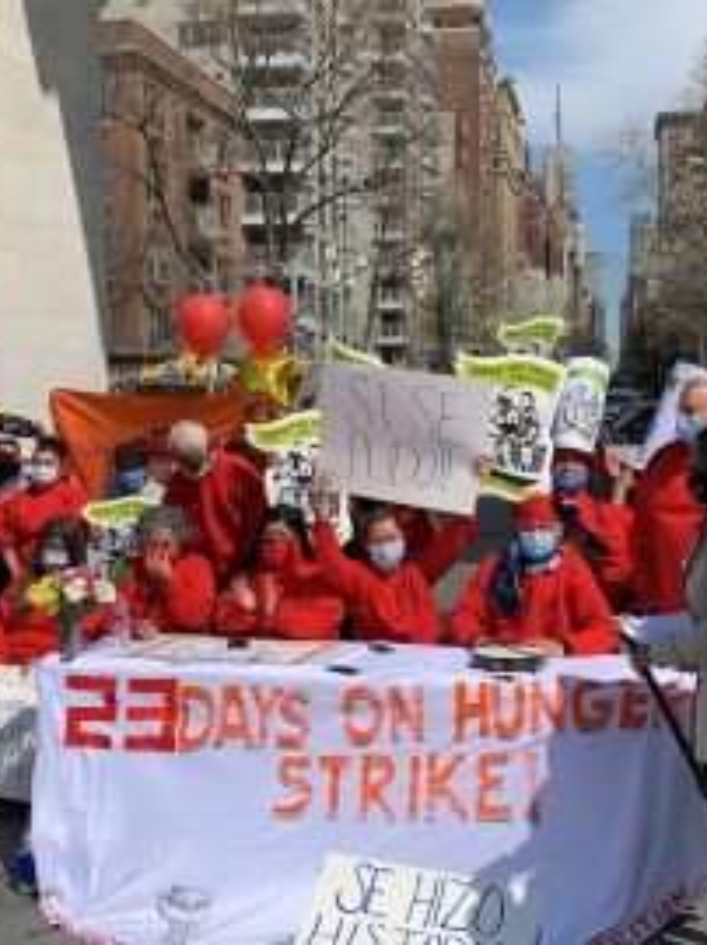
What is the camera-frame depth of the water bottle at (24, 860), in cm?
596.9
